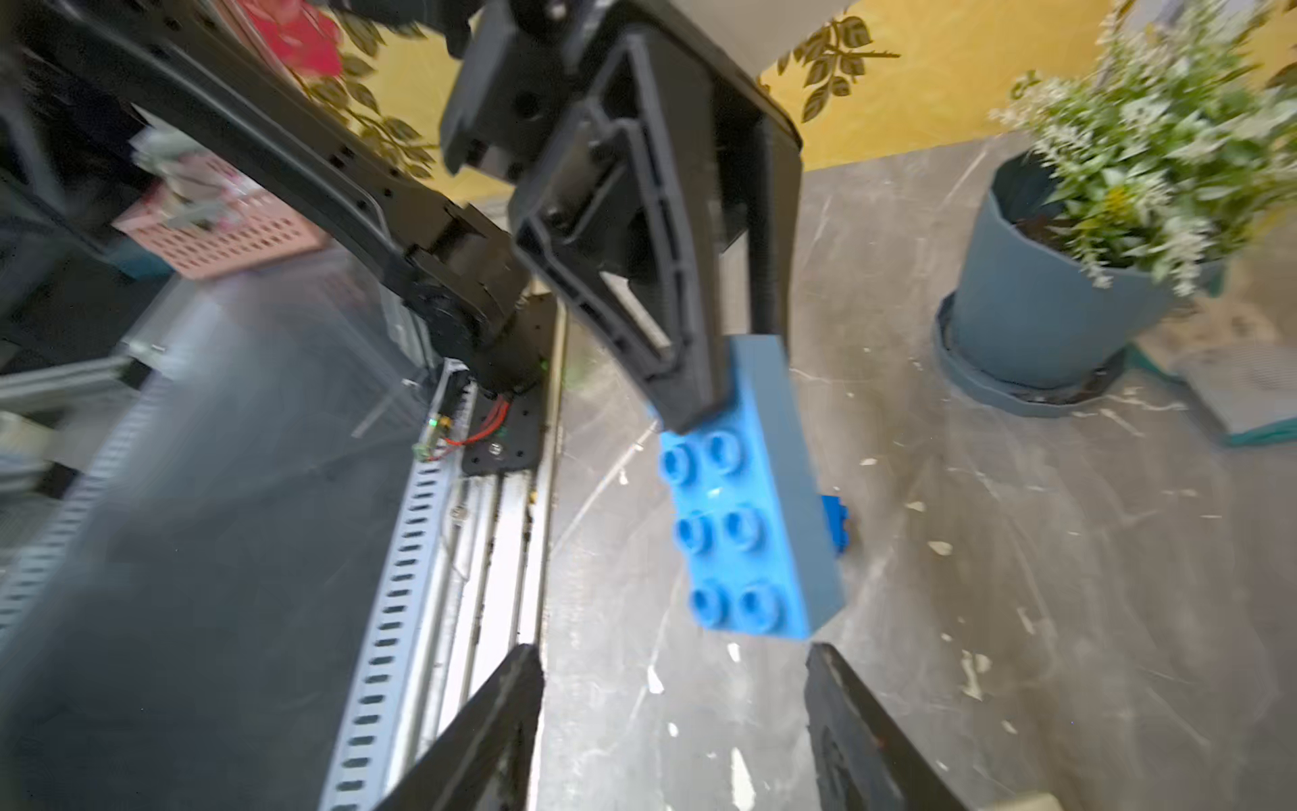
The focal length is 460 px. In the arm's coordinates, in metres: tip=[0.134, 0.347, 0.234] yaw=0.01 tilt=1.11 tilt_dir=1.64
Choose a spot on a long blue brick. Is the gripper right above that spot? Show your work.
Long blue brick: at (754, 542)
Going straight down, the gripper lands at: (712, 738)
Gap right in the image ≈ 0.021 m
Gap up in the image ≈ 0.022 m
Image right, in the arm's axes = (cos(yaw), sin(yaw)) = (cos(0.01), sin(0.01)) = (1.000, 0.010)
Image up, in the arm's axes = (-sin(yaw), cos(yaw)) = (-0.010, 1.000)
Move = gap right * image right + gap up * image up = 0.021 * (1.000, 0.010) + 0.022 * (-0.010, 1.000) = (0.021, 0.022) m
Goal = tip + move = (0.134, 0.347) + (0.021, 0.022) = (0.155, 0.369) m
Distance to move = sqrt(0.021^2 + 0.022^2) = 0.030 m
Lined up (within 0.02 m)? 0.030 >= 0.02, so no
